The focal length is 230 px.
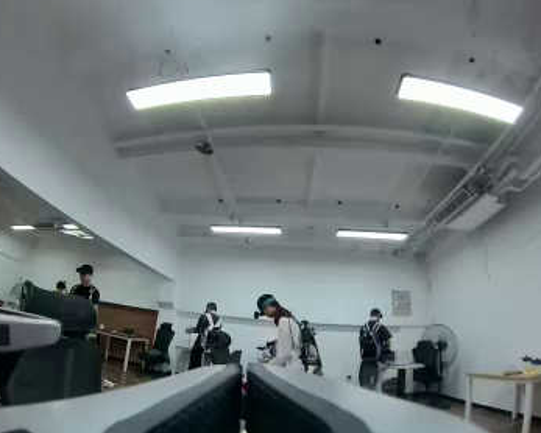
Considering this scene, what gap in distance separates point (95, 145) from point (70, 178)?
2.051 feet

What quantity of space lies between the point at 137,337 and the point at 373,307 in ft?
16.88

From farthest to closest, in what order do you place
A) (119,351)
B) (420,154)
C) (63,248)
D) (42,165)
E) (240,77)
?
(63,248) > (119,351) > (420,154) > (42,165) > (240,77)

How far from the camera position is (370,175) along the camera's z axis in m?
3.50

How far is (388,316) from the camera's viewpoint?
4389 millimetres

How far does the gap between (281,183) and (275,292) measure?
7.702ft

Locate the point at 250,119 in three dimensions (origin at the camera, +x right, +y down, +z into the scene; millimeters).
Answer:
(-239, -1237, 2919)

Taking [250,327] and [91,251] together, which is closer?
[250,327]

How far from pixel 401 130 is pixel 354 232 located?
172.3cm

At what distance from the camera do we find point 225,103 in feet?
8.96

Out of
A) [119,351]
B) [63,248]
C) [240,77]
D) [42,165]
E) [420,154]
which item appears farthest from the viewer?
[63,248]

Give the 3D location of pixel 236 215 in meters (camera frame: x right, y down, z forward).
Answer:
(-0.616, -0.020, 4.240)

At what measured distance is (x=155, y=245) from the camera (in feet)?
13.71

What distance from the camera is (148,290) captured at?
483.5 centimetres

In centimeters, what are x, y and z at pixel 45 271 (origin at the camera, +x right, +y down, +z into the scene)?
(-643.7, 140.0, 491.5)

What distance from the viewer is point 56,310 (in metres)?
0.62

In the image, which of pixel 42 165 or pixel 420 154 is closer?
pixel 42 165

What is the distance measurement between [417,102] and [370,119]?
0.58 m

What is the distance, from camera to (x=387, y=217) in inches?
159.94

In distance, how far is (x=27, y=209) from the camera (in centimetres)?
403.9

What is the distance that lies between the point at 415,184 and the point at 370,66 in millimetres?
2076

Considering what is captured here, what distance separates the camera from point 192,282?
4979 mm

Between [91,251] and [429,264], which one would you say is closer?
[429,264]
